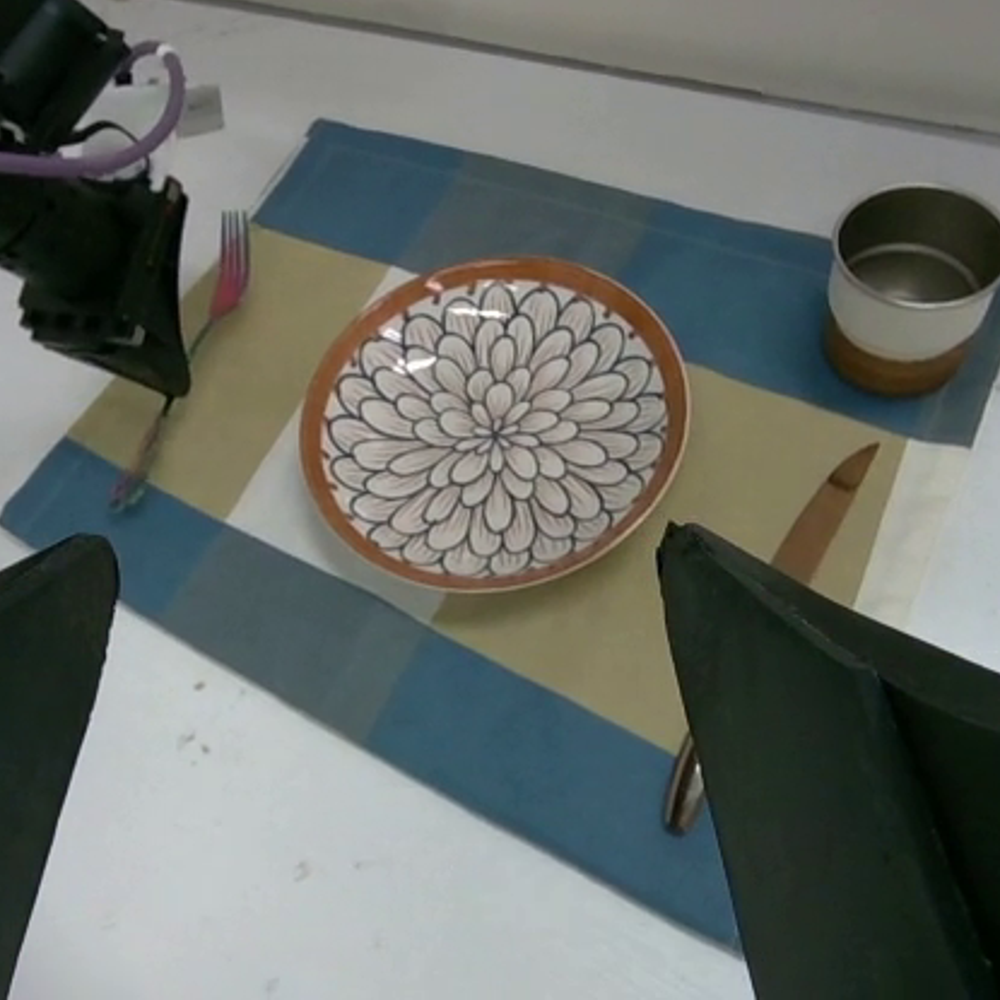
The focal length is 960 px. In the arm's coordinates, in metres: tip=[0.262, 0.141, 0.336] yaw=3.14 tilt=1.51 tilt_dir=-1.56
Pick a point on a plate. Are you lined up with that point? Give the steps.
Plate: at (495, 422)
Going straight down, the gripper lands at: (567, 905)
Offset right in the image ≈ -0.014 m
Offset up in the image ≈ 0.238 m
Image right, in the arm's axes = (cos(yaw), sin(yaw)) = (cos(3.14), sin(3.14)) = (-1.000, 0.002)
Image up, in the arm's axes = (-sin(yaw), cos(yaw)) = (-0.002, -1.000)
Move = offset right × image right + offset up × image up = -0.014 × (-1.000, 0.002) + 0.238 × (-0.002, -1.000) = (0.014, -0.238) m
Goal = tip + move = (0.262, 0.141) + (0.014, -0.238) = (0.276, -0.097) m
Length of the move = √(0.014² + (-0.238)²) = 0.238 m
Lined up (within 0.02 m)? 0.238 ≥ 0.02, so no
